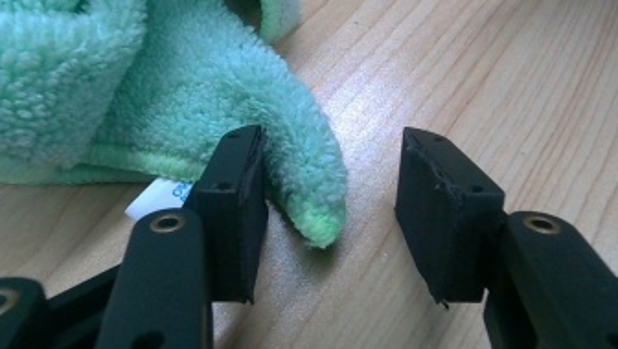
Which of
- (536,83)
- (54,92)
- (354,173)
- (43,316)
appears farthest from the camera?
(536,83)

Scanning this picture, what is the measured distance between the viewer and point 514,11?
155 millimetres

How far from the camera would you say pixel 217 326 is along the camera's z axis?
9.7 centimetres

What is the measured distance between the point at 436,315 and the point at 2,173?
0.118 m

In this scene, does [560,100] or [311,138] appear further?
[560,100]

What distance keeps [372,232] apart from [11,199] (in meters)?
0.099

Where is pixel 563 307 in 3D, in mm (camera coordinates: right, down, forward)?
(34, 18, 53)

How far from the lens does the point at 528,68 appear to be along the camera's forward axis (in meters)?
0.142

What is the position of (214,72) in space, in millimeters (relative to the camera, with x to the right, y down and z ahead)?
(-26, -29, 111)

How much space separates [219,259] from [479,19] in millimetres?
135

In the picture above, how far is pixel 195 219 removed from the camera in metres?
0.070

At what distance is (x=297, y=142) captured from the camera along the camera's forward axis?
0.322ft

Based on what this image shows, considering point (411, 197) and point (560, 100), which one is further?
point (560, 100)

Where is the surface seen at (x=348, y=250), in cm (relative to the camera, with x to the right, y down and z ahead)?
(1.1, 2.0, 10.7)

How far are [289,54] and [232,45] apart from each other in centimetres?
2.5

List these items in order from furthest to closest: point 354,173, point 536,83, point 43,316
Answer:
point 536,83 → point 354,173 → point 43,316

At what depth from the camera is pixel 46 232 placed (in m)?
0.106

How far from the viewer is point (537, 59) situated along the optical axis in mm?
144

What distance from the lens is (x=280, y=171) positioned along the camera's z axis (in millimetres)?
100

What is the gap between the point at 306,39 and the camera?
141 millimetres

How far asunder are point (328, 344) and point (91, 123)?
7.9 centimetres

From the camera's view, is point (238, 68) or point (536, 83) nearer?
point (238, 68)

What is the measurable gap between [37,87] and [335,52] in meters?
0.089
